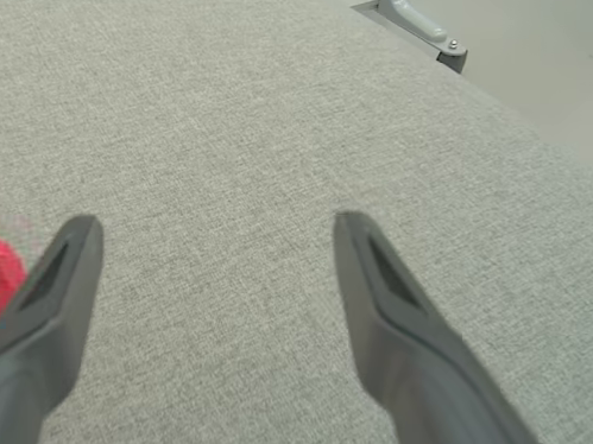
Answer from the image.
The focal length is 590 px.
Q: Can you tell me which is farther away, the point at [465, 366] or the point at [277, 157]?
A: The point at [277, 157] is farther.
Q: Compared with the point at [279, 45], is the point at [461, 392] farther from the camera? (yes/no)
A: No.
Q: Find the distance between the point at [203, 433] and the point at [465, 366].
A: 12 cm
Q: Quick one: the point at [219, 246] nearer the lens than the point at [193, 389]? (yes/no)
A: No.
